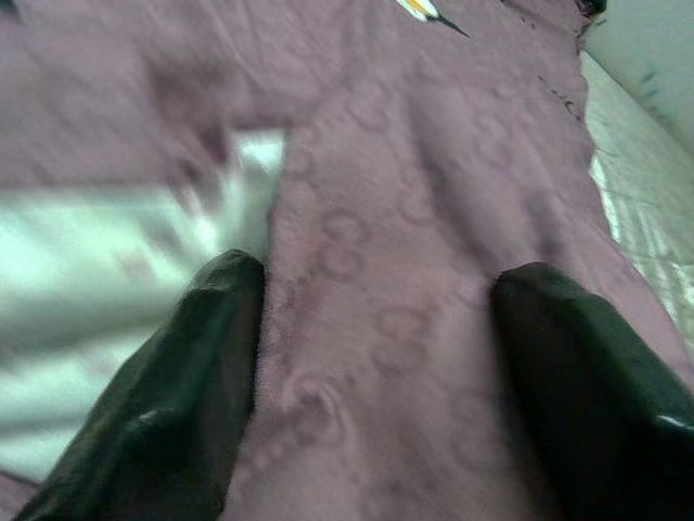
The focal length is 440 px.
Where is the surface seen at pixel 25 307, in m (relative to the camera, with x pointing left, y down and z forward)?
(0.057, 0.009, 0.080)

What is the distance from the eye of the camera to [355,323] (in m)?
0.10

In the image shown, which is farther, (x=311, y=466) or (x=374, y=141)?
(x=374, y=141)

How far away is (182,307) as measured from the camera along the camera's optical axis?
0.07m

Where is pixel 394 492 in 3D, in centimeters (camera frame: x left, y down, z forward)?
(-0.8, 4.0, 7.6)

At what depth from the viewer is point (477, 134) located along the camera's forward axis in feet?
0.45

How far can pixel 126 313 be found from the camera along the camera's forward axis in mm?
86

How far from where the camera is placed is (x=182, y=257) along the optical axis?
0.09 m

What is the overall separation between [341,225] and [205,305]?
4.3cm

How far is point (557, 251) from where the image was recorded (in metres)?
0.12

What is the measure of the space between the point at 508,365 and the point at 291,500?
1.96 inches

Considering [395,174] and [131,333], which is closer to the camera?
[131,333]

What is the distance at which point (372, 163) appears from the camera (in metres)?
0.12

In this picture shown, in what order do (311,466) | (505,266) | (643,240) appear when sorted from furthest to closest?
(643,240), (505,266), (311,466)

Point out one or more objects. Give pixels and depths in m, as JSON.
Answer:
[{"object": "pale striped underside", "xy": [118, 271], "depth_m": 0.088}]

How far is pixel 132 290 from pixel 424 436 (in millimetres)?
63

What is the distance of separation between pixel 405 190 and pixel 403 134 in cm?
2.0

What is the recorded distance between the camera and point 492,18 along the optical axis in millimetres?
566
